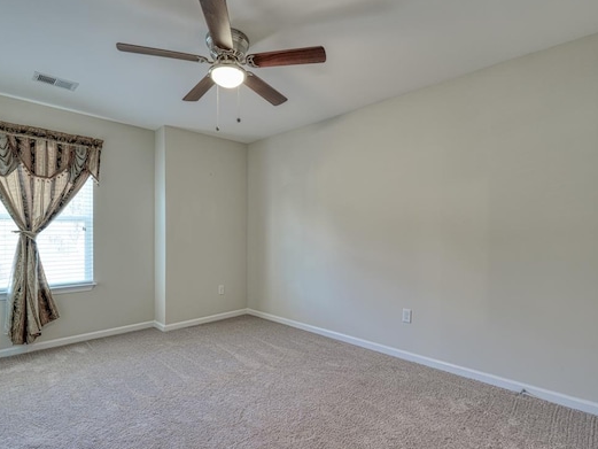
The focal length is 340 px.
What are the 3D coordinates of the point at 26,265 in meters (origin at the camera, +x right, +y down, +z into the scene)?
(-2.66, 0.41, 3.21)

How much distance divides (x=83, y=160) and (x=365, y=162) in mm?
3053

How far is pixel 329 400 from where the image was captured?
2.41 metres

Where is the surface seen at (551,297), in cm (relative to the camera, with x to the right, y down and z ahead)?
(179, 52, 243)

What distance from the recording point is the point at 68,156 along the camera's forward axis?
11.6 feet

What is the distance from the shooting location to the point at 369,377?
280 cm

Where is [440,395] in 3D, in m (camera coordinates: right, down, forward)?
(1.04, 1.26, 2.49)

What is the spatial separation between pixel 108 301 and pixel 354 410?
120 inches

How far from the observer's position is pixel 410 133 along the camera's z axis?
10.5 feet

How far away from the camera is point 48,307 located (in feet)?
11.0

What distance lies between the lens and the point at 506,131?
8.69ft

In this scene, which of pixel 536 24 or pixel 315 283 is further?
pixel 315 283

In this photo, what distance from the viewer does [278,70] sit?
2.72 meters

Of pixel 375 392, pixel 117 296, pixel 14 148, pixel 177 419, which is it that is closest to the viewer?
pixel 177 419

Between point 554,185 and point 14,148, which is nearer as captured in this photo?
point 554,185

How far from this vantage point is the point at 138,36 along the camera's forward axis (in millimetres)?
2248

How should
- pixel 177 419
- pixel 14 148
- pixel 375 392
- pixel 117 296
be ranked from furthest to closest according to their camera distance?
pixel 117 296 → pixel 14 148 → pixel 375 392 → pixel 177 419

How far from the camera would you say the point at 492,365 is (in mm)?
2678

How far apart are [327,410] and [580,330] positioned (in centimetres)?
179

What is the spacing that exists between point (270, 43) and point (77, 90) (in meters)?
1.95

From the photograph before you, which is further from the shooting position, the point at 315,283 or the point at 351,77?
the point at 315,283

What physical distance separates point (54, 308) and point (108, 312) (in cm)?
58

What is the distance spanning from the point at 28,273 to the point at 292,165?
3036 mm
